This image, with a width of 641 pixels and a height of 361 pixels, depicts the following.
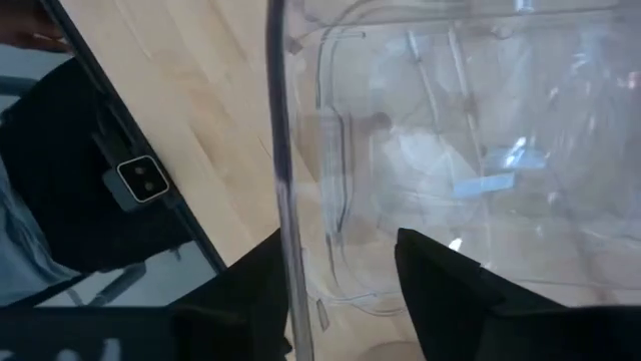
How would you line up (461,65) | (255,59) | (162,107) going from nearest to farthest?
(461,65)
(255,59)
(162,107)

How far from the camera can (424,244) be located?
3.58 inches

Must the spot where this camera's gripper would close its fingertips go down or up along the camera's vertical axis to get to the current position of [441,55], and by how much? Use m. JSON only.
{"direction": "up", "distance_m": 0.119}

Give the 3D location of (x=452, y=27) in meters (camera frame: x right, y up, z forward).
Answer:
(0.102, 0.119, 0.247)

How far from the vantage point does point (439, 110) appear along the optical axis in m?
0.264

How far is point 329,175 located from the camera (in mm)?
304

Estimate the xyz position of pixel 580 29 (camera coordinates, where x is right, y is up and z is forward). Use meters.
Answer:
(0.185, 0.109, 0.228)

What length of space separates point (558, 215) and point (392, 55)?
192 millimetres

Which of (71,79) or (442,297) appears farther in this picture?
(71,79)

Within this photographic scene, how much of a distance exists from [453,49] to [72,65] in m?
0.383

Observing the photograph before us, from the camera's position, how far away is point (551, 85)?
242 mm

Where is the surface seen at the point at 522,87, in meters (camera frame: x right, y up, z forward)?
(0.155, 0.073, 0.246)

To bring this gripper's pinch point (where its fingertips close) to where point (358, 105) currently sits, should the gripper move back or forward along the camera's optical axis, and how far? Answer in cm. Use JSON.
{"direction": "forward", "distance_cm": 17.0}

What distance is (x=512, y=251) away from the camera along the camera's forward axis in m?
0.287

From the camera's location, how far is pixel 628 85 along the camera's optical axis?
9.13 inches

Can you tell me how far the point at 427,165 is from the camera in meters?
0.279

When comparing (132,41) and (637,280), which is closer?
(637,280)

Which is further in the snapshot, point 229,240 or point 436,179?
point 229,240

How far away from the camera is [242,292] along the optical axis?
6.2cm

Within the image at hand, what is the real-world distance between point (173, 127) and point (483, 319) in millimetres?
344

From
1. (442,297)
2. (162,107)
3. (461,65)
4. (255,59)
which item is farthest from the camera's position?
(162,107)

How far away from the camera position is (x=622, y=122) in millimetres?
239

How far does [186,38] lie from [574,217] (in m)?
0.377

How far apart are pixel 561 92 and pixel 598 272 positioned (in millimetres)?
159

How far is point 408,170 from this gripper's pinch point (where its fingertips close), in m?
0.190

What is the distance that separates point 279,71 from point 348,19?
0.240 feet

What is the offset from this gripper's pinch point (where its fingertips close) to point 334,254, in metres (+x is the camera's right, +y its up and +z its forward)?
(0.004, -0.054, 0.222)
